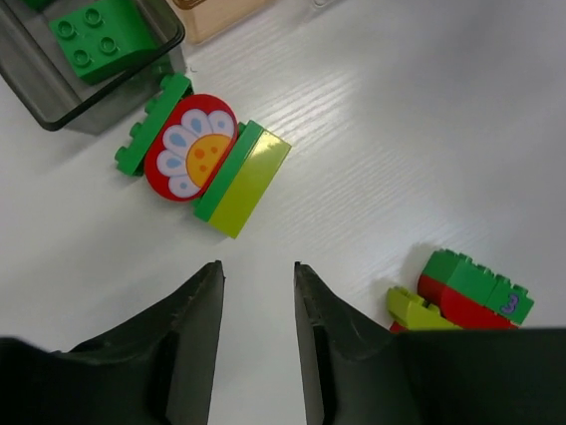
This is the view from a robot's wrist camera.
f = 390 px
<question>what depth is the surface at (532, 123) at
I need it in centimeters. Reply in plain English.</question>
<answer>The depth is 28.0 cm.</answer>
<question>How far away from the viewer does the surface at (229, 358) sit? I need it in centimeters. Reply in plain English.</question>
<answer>Maybe 26.3 cm.</answer>
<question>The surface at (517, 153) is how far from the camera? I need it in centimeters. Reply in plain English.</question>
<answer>The depth is 28.1 cm.</answer>
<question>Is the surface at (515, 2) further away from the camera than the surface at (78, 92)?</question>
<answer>Yes.</answer>
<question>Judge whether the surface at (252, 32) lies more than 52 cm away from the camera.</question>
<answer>No.</answer>
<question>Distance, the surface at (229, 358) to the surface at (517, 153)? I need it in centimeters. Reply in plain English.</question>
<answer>~24.9 cm</answer>
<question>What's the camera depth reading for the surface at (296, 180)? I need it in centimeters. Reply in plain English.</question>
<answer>Its depth is about 25.9 cm.</answer>
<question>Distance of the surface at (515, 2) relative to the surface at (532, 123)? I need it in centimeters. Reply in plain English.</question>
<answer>My estimate is 8.2 cm.</answer>
